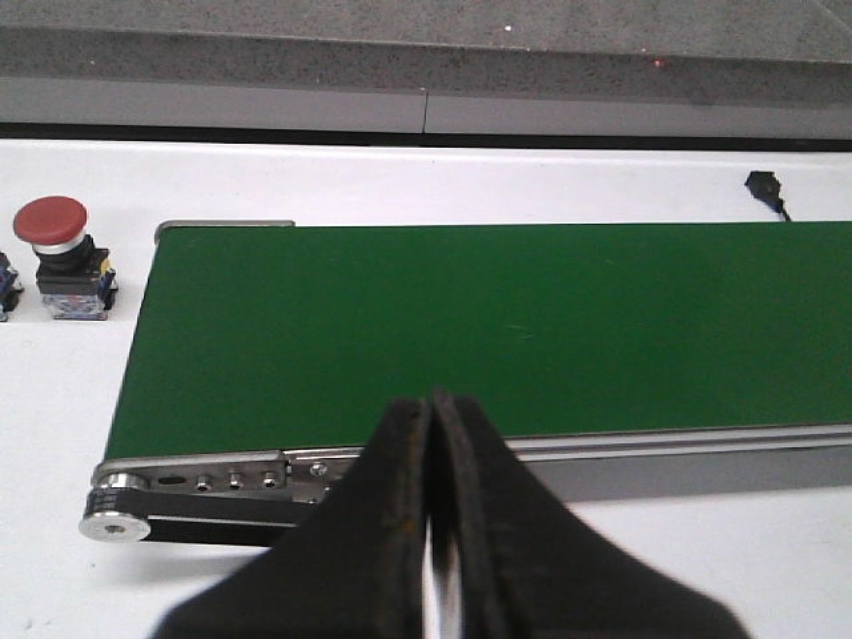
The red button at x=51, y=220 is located 34.3cm from the end effector's fingertips.
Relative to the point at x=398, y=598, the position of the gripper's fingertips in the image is higher.
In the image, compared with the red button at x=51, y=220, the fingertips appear lower.
